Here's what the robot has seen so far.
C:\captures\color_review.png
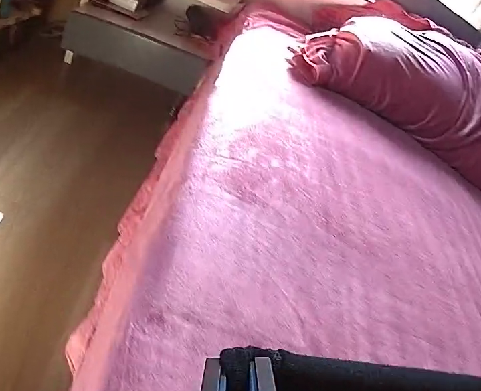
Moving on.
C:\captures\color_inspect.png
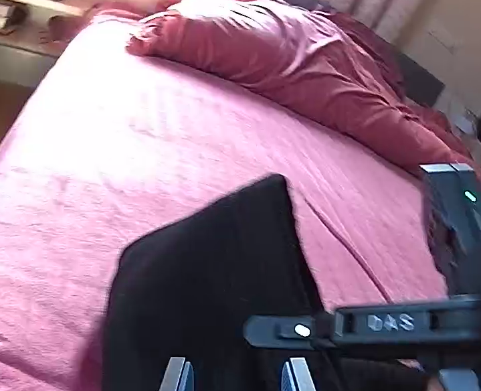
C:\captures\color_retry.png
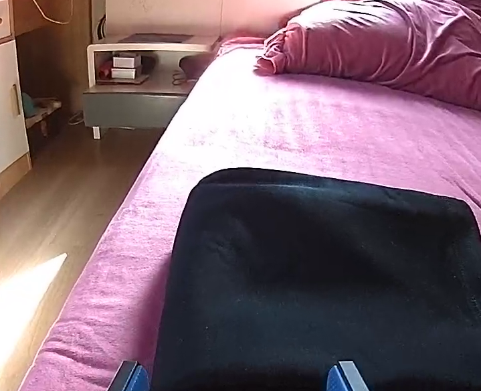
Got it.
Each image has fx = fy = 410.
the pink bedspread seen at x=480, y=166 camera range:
0.69 meters.
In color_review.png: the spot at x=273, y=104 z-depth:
0.73 meters.
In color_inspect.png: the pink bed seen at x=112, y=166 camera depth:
0.54 meters.
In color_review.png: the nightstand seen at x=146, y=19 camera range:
1.40 meters.
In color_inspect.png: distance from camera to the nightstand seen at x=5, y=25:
1.40 meters.
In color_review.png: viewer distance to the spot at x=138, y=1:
1.35 meters.
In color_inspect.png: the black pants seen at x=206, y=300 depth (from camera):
0.25 meters.
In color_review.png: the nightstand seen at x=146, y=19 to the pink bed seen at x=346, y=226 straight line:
1.22 meters.
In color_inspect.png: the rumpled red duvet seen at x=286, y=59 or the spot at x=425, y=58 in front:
The rumpled red duvet seen at x=286, y=59.
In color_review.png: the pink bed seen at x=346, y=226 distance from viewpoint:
0.52 meters.
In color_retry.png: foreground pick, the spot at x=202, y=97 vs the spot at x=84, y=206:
The spot at x=202, y=97.
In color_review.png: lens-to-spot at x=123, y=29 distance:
1.30 meters.
